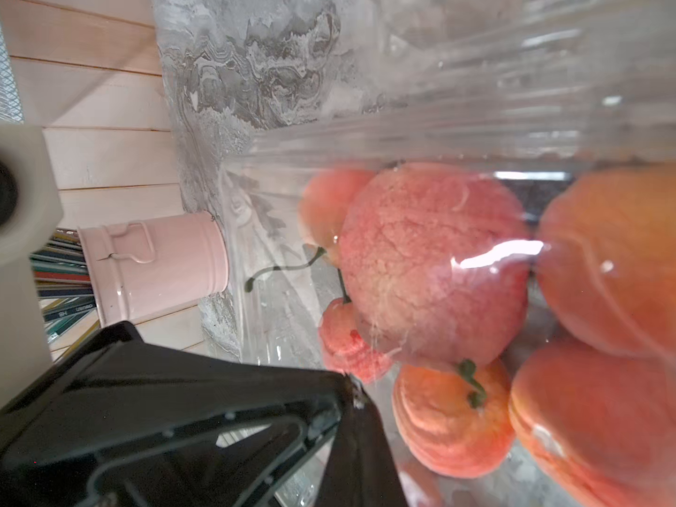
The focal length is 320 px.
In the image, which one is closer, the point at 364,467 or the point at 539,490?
the point at 364,467

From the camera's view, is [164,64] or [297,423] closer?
[297,423]

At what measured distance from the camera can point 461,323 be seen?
0.09m

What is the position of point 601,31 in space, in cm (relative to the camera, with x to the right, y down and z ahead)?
(7.7, -6.1, 8.5)

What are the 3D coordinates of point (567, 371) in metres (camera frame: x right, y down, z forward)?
(0.064, 0.030, 0.083)

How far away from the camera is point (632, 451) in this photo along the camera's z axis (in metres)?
0.07

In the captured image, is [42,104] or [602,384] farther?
[42,104]

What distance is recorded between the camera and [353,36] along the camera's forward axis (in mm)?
157

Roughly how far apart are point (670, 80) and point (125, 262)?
0.36 meters

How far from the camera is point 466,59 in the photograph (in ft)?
0.38

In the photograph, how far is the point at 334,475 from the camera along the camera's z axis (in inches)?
2.72

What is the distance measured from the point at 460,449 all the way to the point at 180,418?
88 mm

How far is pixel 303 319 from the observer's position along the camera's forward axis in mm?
257

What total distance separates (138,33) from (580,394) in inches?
21.77

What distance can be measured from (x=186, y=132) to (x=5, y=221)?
12.66 inches

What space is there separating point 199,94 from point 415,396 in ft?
1.08

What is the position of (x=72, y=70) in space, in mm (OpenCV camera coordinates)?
(-314, -205, 395)

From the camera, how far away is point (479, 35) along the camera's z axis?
0.364 feet

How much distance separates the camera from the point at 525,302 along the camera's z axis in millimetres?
90

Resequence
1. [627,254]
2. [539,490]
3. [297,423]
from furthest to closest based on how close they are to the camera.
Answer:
[539,490], [297,423], [627,254]

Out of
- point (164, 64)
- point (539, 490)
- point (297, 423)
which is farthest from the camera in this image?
point (164, 64)

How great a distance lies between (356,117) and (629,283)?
13.7 cm

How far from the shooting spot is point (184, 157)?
39.4 centimetres
